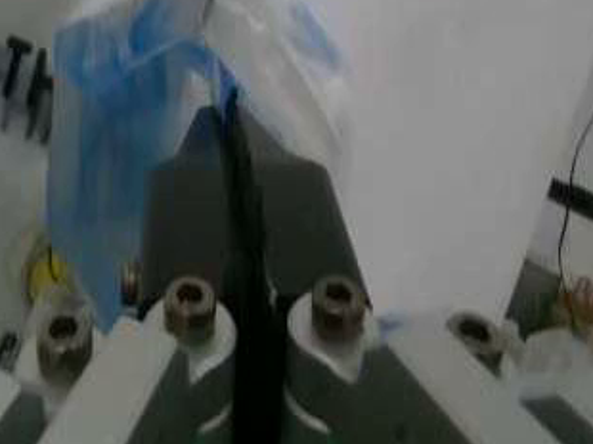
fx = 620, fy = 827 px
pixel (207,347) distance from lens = 9 cm.
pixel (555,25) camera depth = 68 cm.
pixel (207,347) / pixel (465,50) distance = 57 cm.
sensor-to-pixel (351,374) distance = 8 cm.
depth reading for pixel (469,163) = 66 cm.
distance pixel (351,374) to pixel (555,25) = 67 cm.
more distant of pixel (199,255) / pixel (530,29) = Pixel (530,29).
